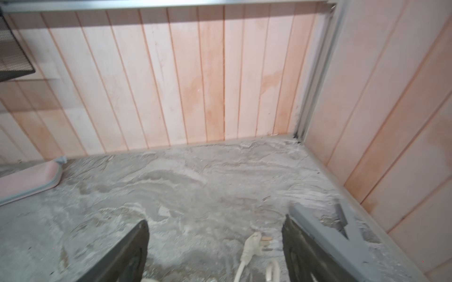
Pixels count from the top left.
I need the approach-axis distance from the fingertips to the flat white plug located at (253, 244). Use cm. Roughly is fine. 12 cm.
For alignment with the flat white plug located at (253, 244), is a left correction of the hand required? No.
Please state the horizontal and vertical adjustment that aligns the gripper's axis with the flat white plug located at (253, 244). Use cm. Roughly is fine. 7 cm right and 20 cm down.
